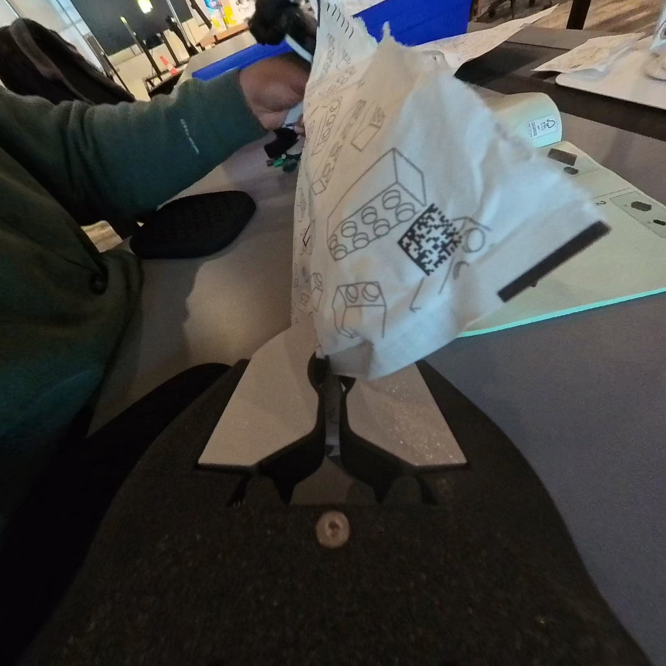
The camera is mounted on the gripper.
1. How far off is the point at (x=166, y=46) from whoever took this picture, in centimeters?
459.4
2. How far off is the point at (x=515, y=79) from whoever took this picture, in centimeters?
40.7
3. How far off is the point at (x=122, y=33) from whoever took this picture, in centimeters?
443.6
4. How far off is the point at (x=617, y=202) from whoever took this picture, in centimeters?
22.2
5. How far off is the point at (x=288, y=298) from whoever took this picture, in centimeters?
26.5
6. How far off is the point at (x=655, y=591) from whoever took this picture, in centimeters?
10.8
